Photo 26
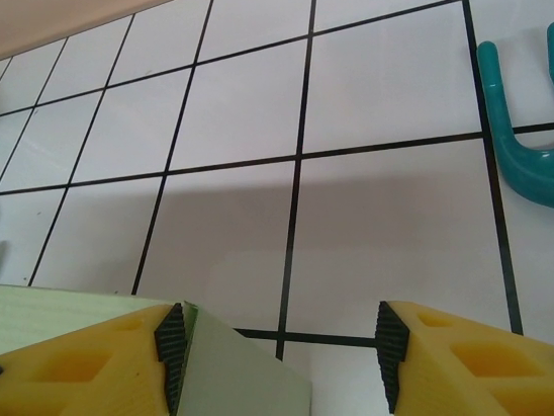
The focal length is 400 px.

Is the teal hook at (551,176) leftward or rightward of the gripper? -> right
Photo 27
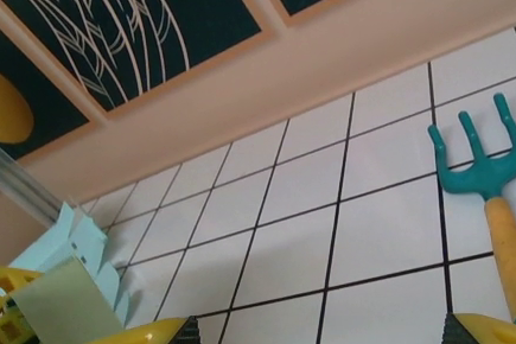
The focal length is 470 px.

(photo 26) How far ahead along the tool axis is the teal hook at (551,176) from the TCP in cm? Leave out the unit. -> 8.4
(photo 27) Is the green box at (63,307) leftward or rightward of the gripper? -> left
